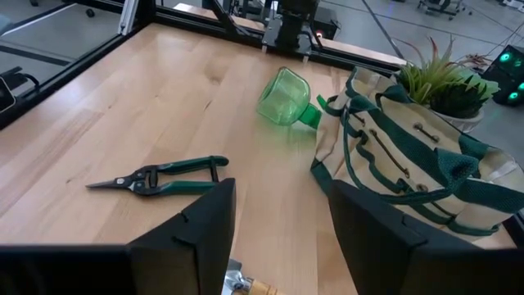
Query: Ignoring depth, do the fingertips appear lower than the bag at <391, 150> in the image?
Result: yes
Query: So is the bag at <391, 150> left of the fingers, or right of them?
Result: right
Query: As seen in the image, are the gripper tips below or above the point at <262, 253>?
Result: above
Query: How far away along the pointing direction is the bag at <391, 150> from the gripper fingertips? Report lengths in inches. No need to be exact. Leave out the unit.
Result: 5
